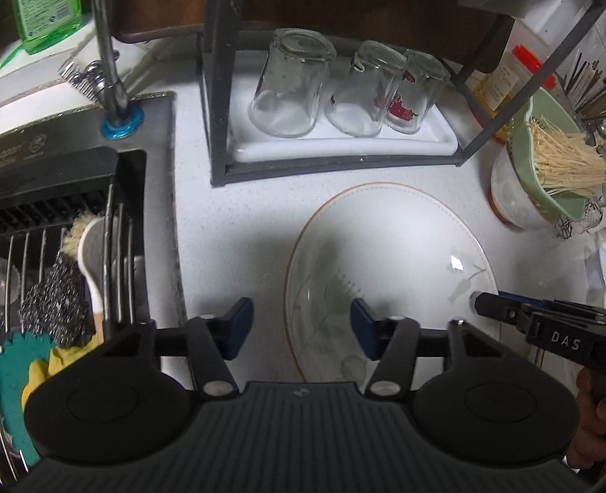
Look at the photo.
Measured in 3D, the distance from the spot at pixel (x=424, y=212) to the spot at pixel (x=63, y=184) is 31.3 centimetres.
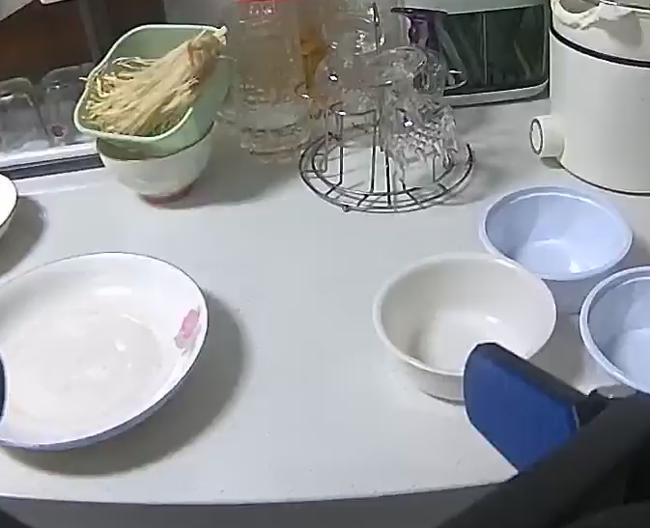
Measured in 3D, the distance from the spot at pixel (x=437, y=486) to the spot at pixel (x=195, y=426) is 16.3 centimetres.
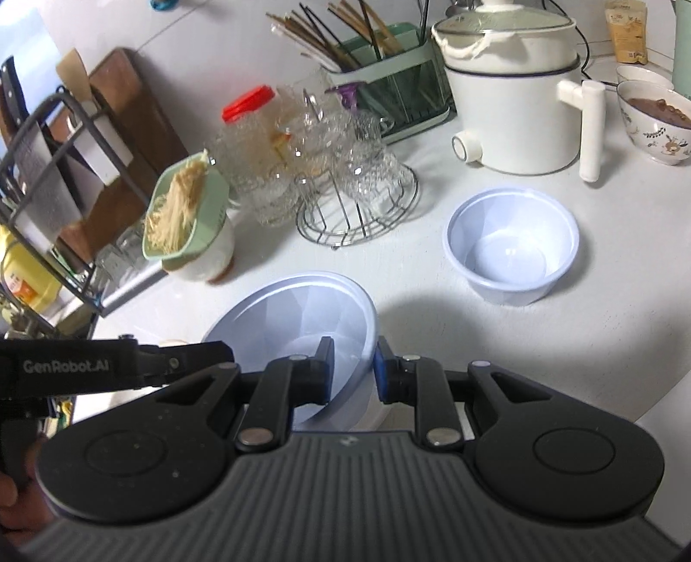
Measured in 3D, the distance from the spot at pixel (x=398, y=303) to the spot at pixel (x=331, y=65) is 34.8 centimetres.
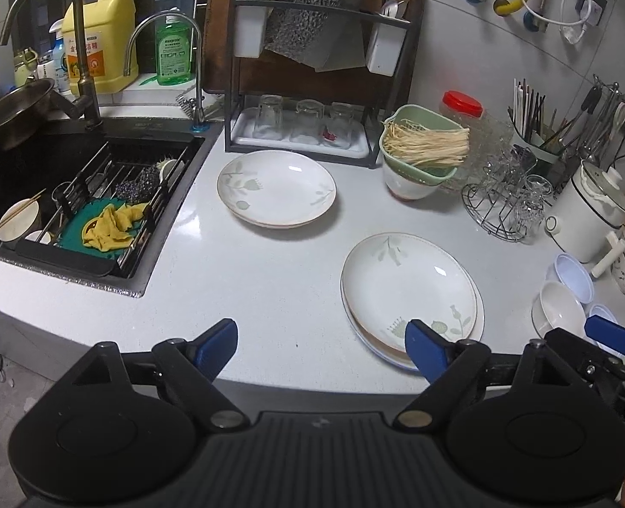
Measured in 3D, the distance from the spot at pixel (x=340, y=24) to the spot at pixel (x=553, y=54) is 55.2 centimetres.
